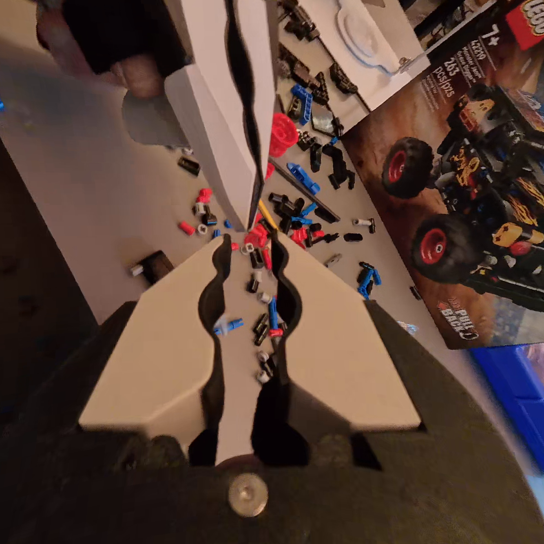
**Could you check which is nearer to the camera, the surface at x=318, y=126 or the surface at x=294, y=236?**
The surface at x=294, y=236.

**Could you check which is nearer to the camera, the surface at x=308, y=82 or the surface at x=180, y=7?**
The surface at x=180, y=7.

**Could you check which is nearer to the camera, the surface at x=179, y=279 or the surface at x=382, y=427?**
The surface at x=382, y=427.

